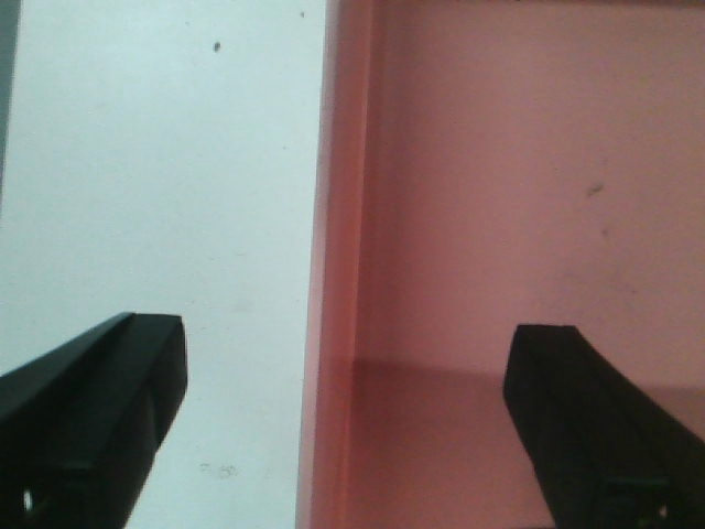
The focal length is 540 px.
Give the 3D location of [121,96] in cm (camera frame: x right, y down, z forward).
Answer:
(-10.6, -7.0, 26.8)

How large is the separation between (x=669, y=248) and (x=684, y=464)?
20.6 centimetres

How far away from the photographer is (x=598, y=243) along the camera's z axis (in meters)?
0.26

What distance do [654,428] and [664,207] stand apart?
0.20 metres

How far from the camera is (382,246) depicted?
26.4 cm

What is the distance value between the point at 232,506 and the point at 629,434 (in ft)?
0.76

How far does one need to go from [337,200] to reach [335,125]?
0.03m

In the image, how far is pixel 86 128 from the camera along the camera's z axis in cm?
26.9

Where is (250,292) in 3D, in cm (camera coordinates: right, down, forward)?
(-4.4, 2.6, 27.0)

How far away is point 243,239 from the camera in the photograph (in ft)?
0.88

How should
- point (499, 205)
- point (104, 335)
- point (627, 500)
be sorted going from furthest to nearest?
1. point (499, 205)
2. point (104, 335)
3. point (627, 500)

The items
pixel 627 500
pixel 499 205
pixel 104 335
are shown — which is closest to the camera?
pixel 627 500

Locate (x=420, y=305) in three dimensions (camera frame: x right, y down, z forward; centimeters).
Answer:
(3.9, 3.2, 26.4)

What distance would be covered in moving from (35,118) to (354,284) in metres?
0.18

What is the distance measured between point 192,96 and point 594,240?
20.4 cm

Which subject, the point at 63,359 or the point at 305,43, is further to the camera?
the point at 305,43

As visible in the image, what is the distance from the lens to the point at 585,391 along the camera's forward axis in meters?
0.10

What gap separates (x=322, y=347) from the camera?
0.744ft

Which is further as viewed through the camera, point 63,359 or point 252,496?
point 252,496

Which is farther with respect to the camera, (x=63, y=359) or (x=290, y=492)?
(x=290, y=492)

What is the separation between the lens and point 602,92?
9.88 inches

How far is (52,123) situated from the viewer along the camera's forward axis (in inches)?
10.63

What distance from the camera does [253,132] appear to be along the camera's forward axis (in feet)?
0.87
